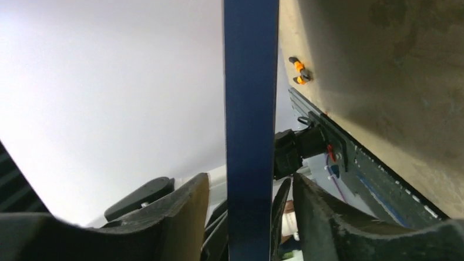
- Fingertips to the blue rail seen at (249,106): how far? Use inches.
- 2.5 inches
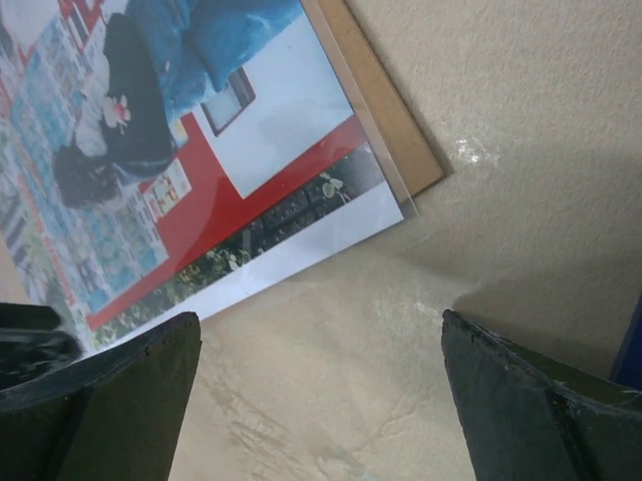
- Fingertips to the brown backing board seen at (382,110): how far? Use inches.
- 2.9 inches
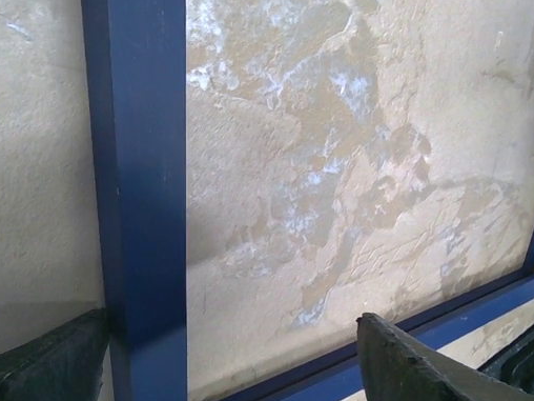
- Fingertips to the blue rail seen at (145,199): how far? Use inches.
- 1.9 inches
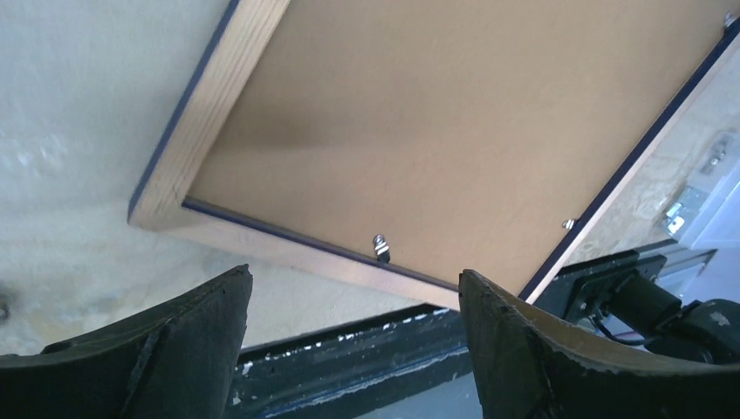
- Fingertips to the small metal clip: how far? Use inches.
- 4.1 inches
